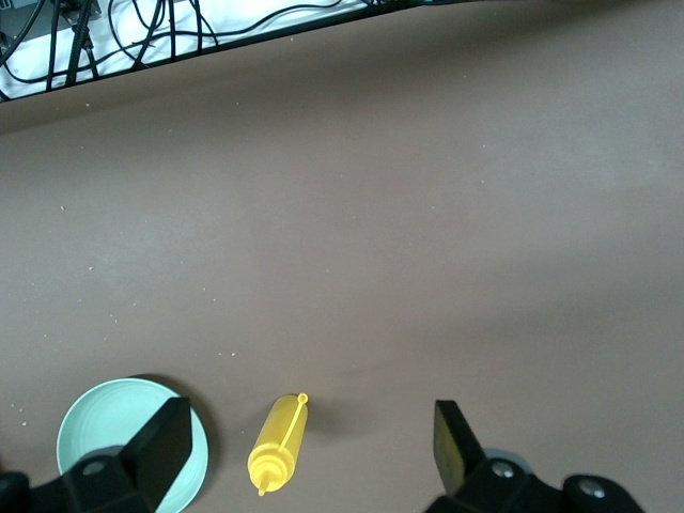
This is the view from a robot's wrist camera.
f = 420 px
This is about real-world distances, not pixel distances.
dist the spot at pixel 565,236 to the spot at pixel 299,285:
355 millimetres
measured distance the spot at pixel 40,16 to the spot at pixel 511,297:
689 millimetres
lens-to-spot at pixel 565,236 distance:
538 millimetres
the spot at pixel 406,472 distance from viewpoint:
555 millimetres
the spot at pixel 511,297 depth from viewpoint:
543 millimetres
camera depth of the spot at pixel 299,285:
547 millimetres
point-to-point distance the spot at pixel 406,472–the spot at pixel 344,372:
161 millimetres
the spot at pixel 344,372 depth (from camera):
551 millimetres
